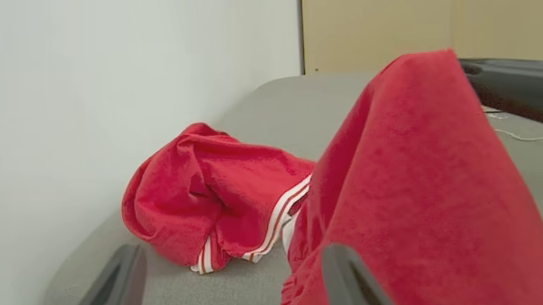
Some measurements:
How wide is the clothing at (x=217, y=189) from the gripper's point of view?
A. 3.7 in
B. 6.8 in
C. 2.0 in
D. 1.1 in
B
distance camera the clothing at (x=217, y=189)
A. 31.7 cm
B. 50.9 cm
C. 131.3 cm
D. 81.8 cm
B
